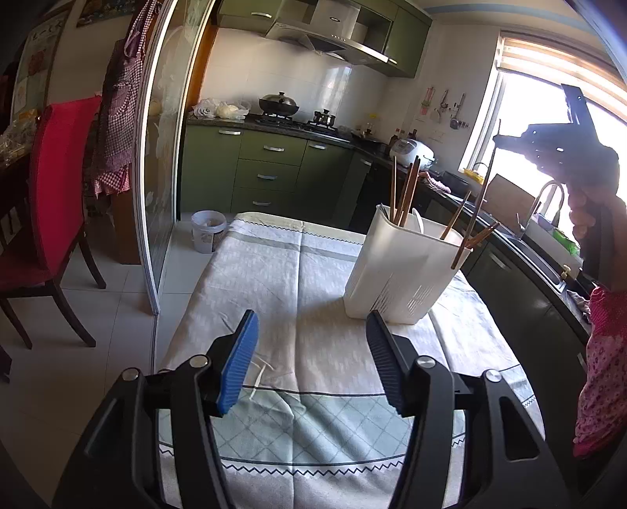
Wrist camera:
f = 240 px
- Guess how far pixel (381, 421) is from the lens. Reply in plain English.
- I'd estimate 8.7 inches.
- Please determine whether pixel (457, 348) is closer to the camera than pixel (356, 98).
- Yes
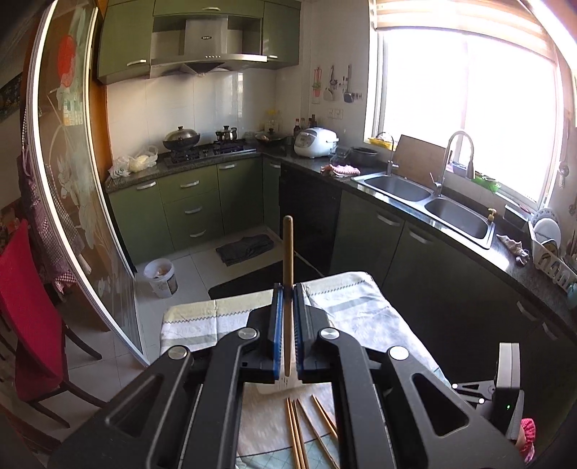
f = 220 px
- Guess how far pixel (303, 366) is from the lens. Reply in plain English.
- I'd estimate 2.7 inches.
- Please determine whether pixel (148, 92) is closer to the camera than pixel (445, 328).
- No
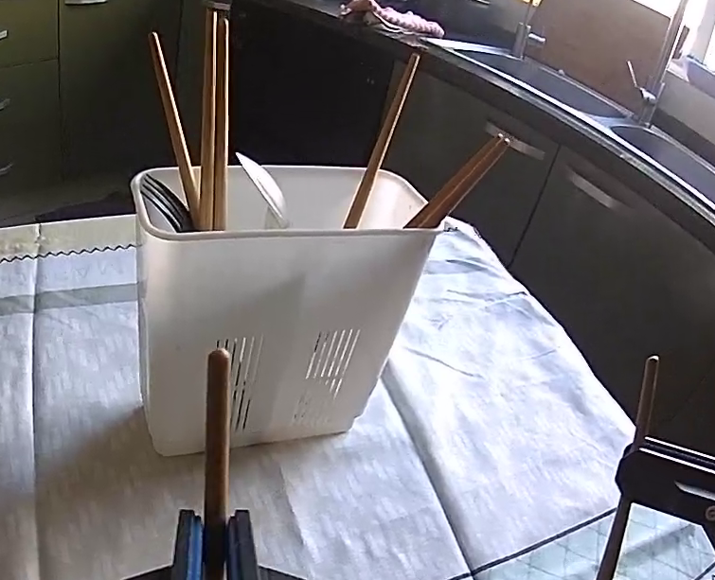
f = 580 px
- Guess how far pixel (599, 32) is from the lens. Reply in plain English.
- I'd estimate 51.8 inches.
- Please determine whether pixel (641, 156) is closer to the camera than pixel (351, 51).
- Yes
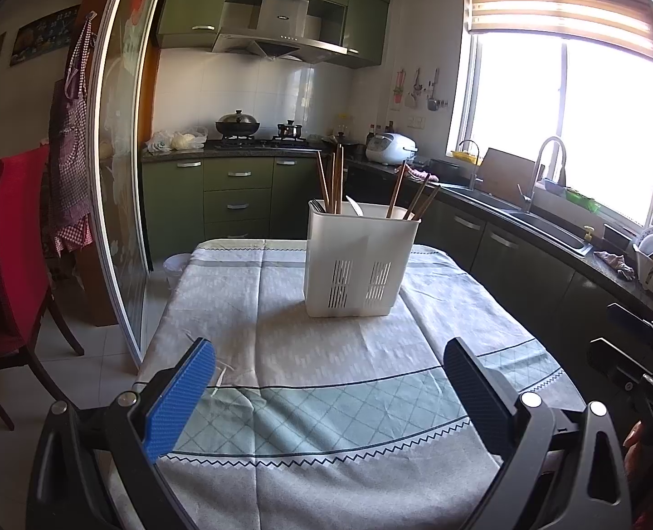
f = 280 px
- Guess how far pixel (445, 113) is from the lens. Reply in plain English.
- I'd estimate 62.6 inches.
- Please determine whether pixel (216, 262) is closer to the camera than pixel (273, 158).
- Yes
